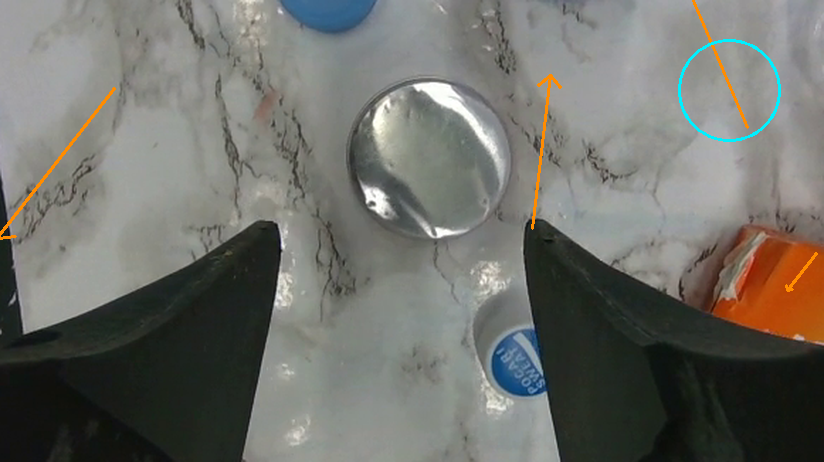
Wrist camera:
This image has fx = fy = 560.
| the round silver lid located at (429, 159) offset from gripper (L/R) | 9 millimeters right |
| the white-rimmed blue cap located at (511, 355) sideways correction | 36 millimeters right |
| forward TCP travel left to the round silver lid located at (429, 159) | 40 millimeters |
